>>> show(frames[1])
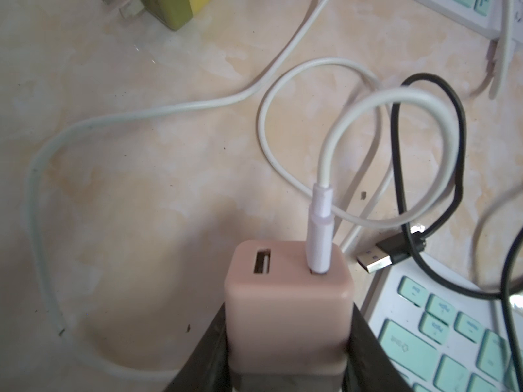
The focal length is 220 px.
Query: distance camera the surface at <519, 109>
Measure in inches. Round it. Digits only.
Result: 5
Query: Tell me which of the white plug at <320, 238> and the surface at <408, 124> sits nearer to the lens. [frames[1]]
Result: white plug at <320, 238>
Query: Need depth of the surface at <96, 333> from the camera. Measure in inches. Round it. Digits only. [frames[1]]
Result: 4
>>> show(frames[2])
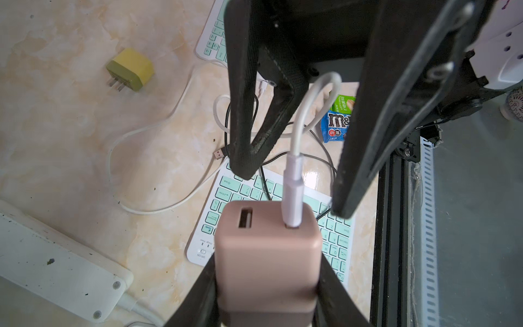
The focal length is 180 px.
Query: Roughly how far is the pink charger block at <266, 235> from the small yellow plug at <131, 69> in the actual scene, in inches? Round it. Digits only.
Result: 12
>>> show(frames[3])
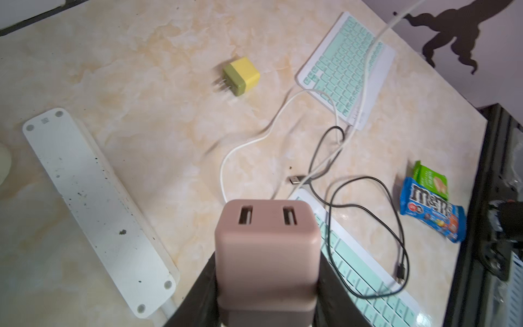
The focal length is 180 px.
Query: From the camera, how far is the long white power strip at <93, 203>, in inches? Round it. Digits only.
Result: 7
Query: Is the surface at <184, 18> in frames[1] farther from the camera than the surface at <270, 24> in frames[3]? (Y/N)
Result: N
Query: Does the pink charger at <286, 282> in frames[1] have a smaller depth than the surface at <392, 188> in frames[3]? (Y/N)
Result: Y
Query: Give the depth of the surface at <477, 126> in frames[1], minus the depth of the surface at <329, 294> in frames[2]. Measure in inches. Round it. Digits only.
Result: 2
